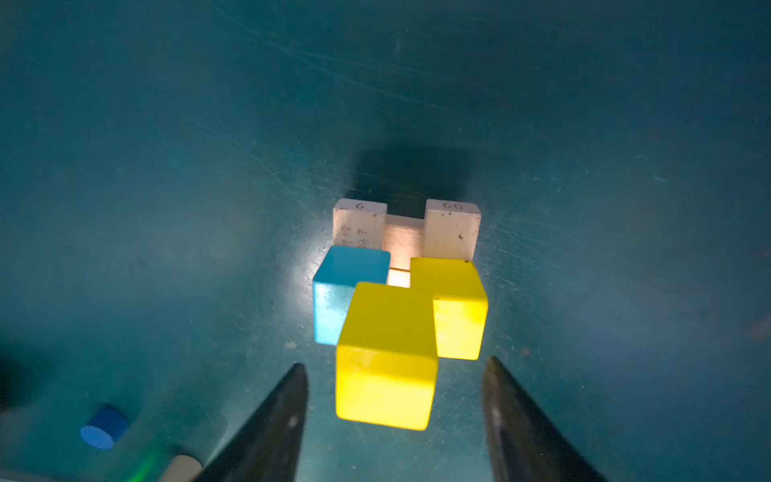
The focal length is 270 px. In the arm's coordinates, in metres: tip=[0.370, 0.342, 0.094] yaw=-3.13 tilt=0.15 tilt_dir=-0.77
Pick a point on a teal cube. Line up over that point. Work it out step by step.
Teal cube: pixel (349, 266)
Where the gripper would land: (385, 375)
Gap right in the image ≈ -0.018 m
Gap up in the image ≈ 0.023 m
Image right, in the arm's axes = (cos(yaw), sin(yaw)) = (cos(-3.13), sin(-3.13)) = (-1.000, -0.012)
Image up, in the arm's axes = (-sin(yaw), cos(yaw)) = (0.012, -1.000)
Move = gap right * image right + gap up * image up = -0.018 * (-1.000, -0.012) + 0.023 * (0.012, -1.000) = (0.018, -0.023) m
Goal = tip + move = (0.370, 0.342) + (0.018, -0.023) = (0.388, 0.319) m
Length of the move = sqrt(0.018^2 + (-0.023)^2) = 0.029 m
Lined up before moving (within 0.02 m)? 0.029 >= 0.02, so no
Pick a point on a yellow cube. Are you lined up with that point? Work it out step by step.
Yellow cube: pixel (386, 345)
Where the gripper would land: (385, 375)
Gap right in the image ≈ 0.002 m
Gap up in the image ≈ 0.021 m
Image right, in the arm's axes = (cos(yaw), sin(yaw)) = (cos(-3.13), sin(-3.13)) = (-1.000, -0.012)
Image up, in the arm's axes = (-sin(yaw), cos(yaw)) = (0.012, -1.000)
Move = gap right * image right + gap up * image up = 0.002 * (-1.000, -0.012) + 0.021 * (0.012, -1.000) = (-0.002, -0.021) m
Goal = tip + move = (0.370, 0.342) + (-0.002, -0.021) = (0.368, 0.321) m
Length of the move = sqrt((-0.002)^2 + (-0.021)^2) = 0.021 m
Lined up (within 0.02 m)? 0.021 >= 0.02, so no
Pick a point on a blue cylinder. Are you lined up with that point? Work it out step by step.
Blue cylinder: pixel (105, 427)
Where the gripper would land: (385, 375)
Gap right in the image ≈ -0.255 m
Gap up in the image ≈ -0.164 m
Image right, in the arm's axes = (cos(yaw), sin(yaw)) = (cos(-3.13), sin(-3.13)) = (-1.000, -0.012)
Image up, in the arm's axes = (-sin(yaw), cos(yaw)) = (0.012, -1.000)
Move = gap right * image right + gap up * image up = -0.255 * (-1.000, -0.012) + (-0.164) * (0.012, -1.000) = (0.253, 0.167) m
Goal = tip + move = (0.370, 0.342) + (0.253, 0.167) = (0.623, 0.509) m
Length of the move = sqrt(0.253^2 + 0.167^2) = 0.303 m
Lined up (within 0.02 m)? 0.303 >= 0.02, so no
